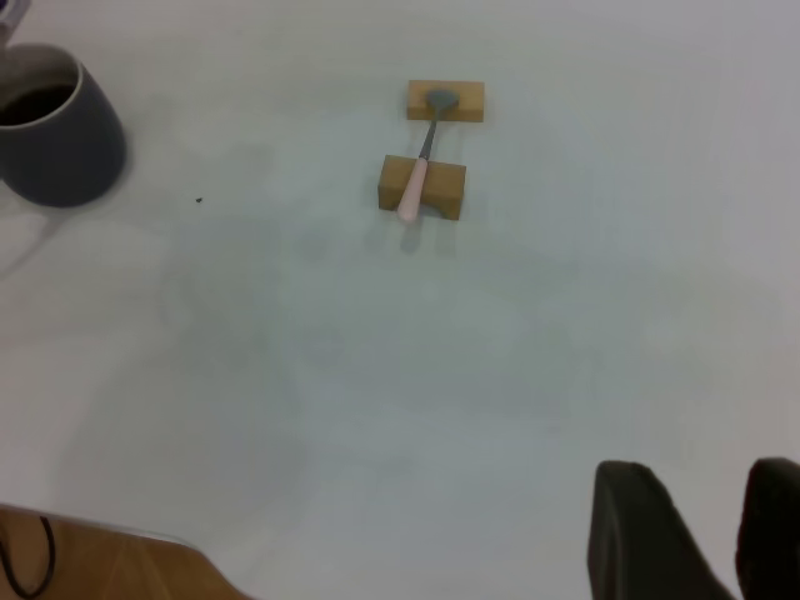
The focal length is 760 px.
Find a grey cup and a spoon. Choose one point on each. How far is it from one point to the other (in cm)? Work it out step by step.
Grey cup: at (63, 140), depth ≈ 48.7 cm
Spoon: at (443, 100), depth ≈ 58.9 cm
Gap across the image ≈ 25.4 cm
Depth gap = 58.9 - 48.7 = 10.2 cm
Distance = √(gap across the image² + depth gap²) = √(25.4² + 10.2²) = 27.4 cm
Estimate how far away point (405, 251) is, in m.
0.537
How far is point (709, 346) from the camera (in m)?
0.503
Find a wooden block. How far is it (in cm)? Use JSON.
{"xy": [443, 190], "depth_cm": 53.3}
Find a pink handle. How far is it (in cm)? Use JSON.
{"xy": [409, 205], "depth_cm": 52.0}
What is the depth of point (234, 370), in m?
0.491
